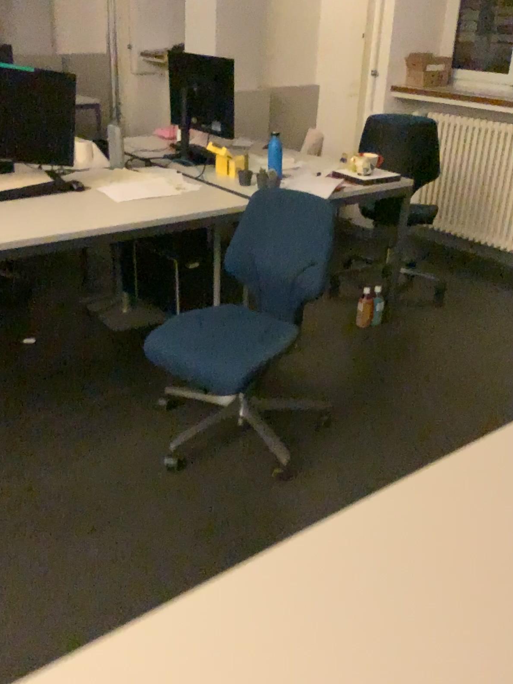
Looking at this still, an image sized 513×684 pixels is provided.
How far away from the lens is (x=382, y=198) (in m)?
3.40

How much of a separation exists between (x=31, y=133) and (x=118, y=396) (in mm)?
1099

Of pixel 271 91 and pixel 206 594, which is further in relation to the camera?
pixel 271 91

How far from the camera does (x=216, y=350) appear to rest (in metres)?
2.25

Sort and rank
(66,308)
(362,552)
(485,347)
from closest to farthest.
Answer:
(362,552) < (485,347) < (66,308)

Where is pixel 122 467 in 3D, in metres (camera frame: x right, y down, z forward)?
(-0.46, 0.43, 2.37)

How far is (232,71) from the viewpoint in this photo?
172 inches

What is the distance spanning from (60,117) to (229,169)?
2.64 feet

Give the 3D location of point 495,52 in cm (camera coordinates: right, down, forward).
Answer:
(151, -183, 434)

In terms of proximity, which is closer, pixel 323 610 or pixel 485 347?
pixel 323 610

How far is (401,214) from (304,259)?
1.18 metres

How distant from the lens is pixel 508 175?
4.15 meters

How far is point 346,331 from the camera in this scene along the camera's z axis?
11.3 feet

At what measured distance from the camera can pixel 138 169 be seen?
11.0 feet

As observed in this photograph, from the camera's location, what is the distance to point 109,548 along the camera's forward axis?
2014 millimetres

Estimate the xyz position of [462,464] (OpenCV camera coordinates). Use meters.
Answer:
(0.36, 0.21, 1.22)

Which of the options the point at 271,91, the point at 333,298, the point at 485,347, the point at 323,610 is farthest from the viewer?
the point at 271,91

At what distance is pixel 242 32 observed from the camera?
4343 millimetres

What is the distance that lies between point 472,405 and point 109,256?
7.27 ft

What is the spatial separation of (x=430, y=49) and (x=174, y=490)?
11.5ft

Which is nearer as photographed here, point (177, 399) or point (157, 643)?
point (157, 643)

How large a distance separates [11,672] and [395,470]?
4.41 ft

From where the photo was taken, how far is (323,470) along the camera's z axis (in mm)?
2394
